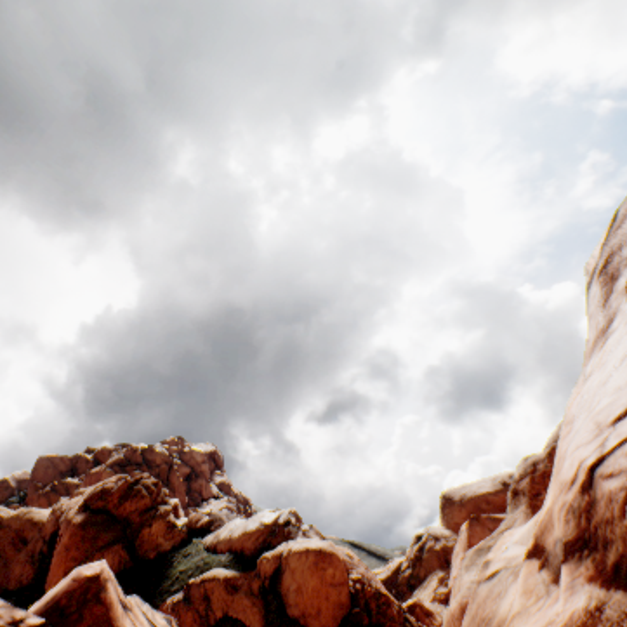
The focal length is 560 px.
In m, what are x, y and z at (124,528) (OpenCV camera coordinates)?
(-18.69, 20.03, 54.76)

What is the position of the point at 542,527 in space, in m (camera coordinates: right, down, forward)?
(3.27, 3.05, 9.54)

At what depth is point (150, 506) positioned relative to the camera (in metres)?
54.7

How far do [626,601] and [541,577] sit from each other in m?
2.05

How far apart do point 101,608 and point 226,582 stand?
24.5 metres

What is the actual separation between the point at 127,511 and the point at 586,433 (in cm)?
5318

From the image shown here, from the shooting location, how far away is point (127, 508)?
5462 centimetres

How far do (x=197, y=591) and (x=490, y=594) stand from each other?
35.9 meters

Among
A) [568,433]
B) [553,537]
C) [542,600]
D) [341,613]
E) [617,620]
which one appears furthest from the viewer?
[341,613]

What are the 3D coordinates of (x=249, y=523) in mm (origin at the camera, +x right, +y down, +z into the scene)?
(-5733, 16153, 47020)

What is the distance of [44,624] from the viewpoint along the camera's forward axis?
16066 millimetres

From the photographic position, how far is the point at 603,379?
1046cm

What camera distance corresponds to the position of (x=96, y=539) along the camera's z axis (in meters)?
53.0

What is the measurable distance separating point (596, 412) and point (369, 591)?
1358 inches

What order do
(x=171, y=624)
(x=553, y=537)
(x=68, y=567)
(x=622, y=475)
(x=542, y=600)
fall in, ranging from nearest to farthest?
(x=622, y=475)
(x=542, y=600)
(x=553, y=537)
(x=171, y=624)
(x=68, y=567)

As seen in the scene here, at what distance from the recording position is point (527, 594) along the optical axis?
8982 millimetres

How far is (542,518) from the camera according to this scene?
379 inches

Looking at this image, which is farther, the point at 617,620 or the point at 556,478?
the point at 556,478

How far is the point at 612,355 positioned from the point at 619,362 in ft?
2.88

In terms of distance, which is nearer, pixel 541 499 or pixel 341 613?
pixel 541 499

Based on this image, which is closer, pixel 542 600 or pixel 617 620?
pixel 617 620

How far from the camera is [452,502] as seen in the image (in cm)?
8359

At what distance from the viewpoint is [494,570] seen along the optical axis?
11175 millimetres
